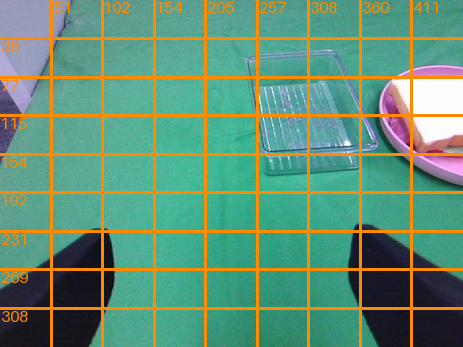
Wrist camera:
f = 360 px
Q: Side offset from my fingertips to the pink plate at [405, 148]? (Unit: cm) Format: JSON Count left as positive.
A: {"left_cm": -21.6}
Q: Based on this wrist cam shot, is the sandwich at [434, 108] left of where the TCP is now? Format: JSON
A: {"answer": false}
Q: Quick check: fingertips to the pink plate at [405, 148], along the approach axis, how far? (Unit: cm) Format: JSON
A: {"answer_cm": 30.5}
